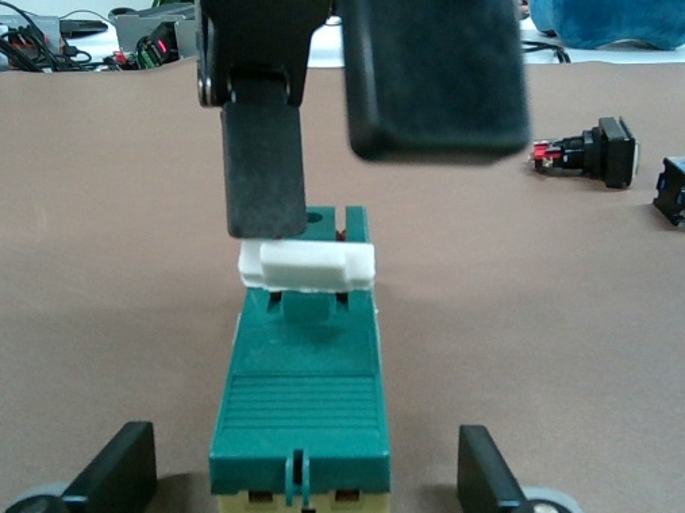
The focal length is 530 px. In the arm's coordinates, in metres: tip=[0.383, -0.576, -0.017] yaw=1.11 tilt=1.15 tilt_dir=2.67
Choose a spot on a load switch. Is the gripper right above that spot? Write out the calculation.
Load switch: at (301, 394)
Where the gripper would land: (306, 456)
Offset right in the picture ≈ 0.001 m
Offset up in the picture ≈ -0.012 m, after correcting for the viewing angle (in raw pixels, the point is above the landing spot)
Picture right, in the arm's axes = (cos(yaw), sin(yaw)) = (cos(1.11), sin(1.11)) = (0.445, 0.896)
Picture up, in the arm's axes = (-sin(yaw), cos(yaw)) = (-0.896, 0.445)
Move = offset right × picture right + offset up × picture up = 0.001 × (0.445, 0.896) + (-0.012) × (-0.896, 0.445) = (0.011, -0.004) m
New position = tip + move = (0.383, -0.576) + (0.011, -0.004) = (0.394, -0.580) m
Distance to move = √(0.011² + (-0.004)²) = 0.012 m
Lined up (within 0.02 m)? 0.012 < 0.02, so yes
